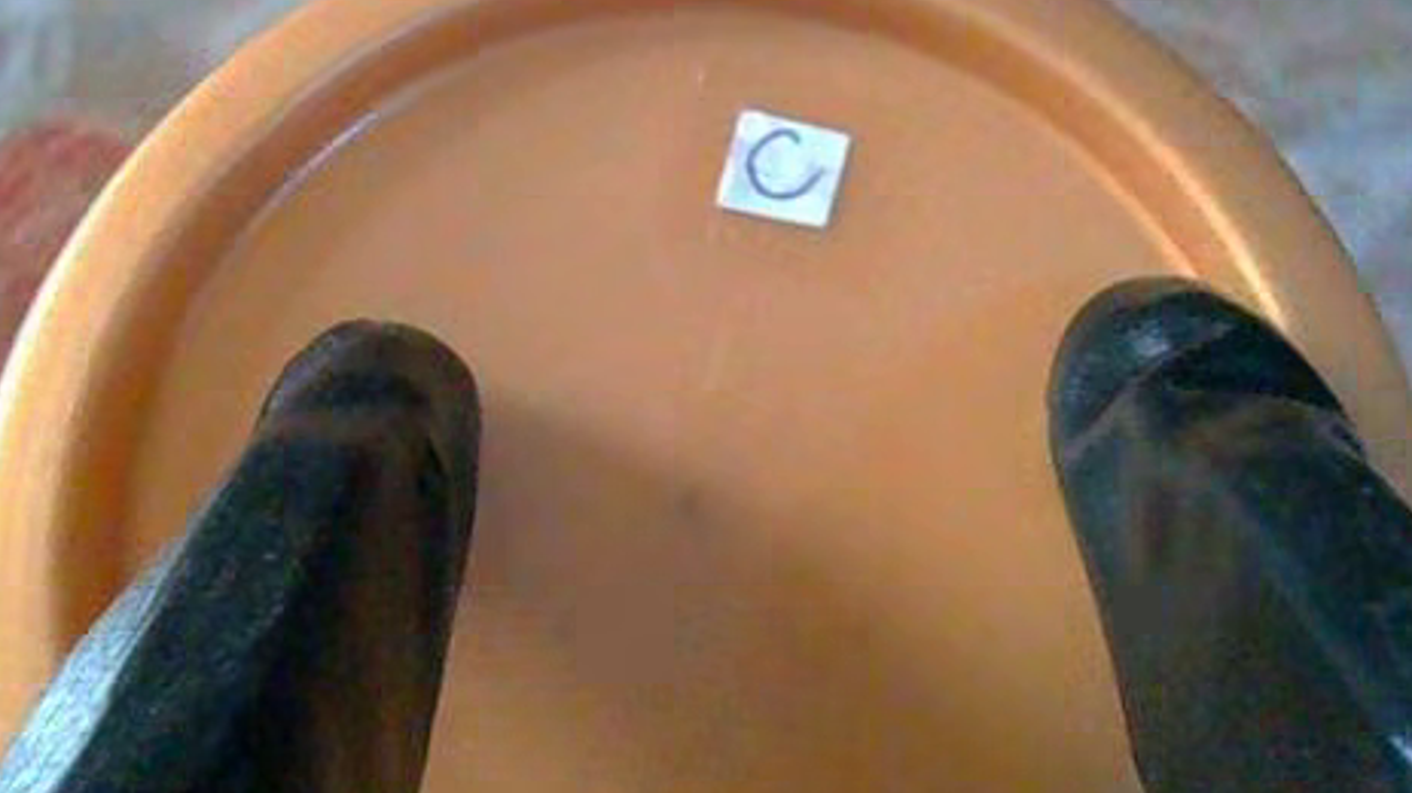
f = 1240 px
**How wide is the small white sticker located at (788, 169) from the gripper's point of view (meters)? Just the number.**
0.012

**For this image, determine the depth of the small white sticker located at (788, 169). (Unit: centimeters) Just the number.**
12.4

